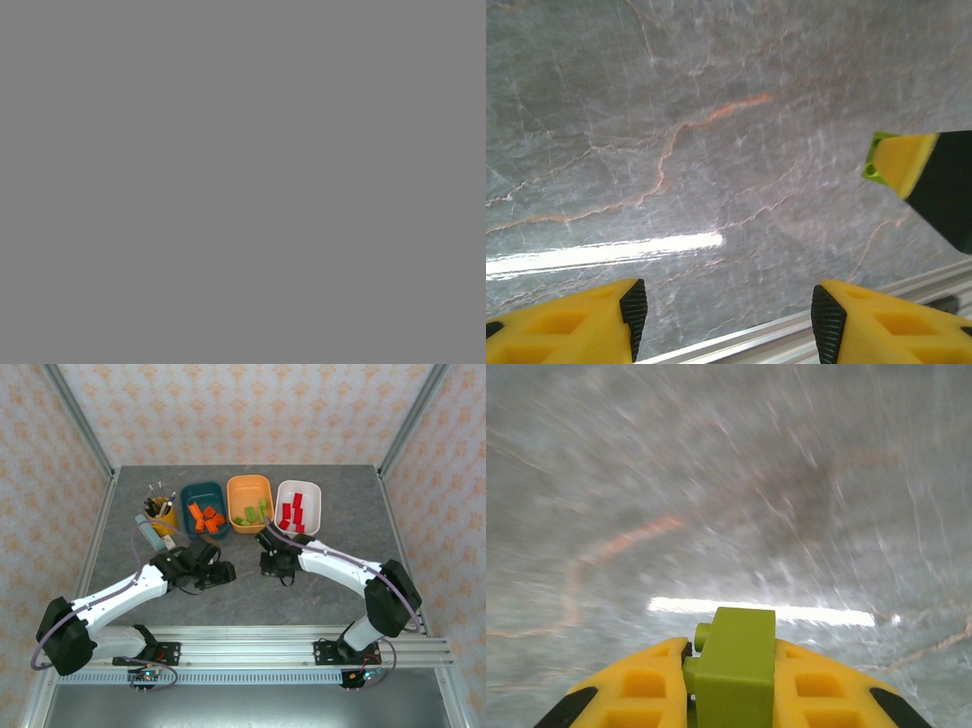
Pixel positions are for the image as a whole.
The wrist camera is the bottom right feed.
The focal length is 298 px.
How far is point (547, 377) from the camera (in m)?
0.161
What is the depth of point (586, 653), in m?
0.197
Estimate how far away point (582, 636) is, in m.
0.195
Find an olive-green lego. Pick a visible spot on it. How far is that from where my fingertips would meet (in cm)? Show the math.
Where the fingertips would meet: at (733, 655), depth: about 9.3 cm
Olive-green lego: at (735, 664), depth: about 7.3 cm
Forward = object depth - fingertip depth = 7.3 - 9.3 = -2.0 cm
Right of the fingertips: about 0.0 cm
Down from the fingertips: about -0.5 cm
Total distance = sqrt(forward^2 + right^2 + down^2) = sqrt((-2.0)^2 + 0.0^2 + (-0.5)^2) = 2.1 cm
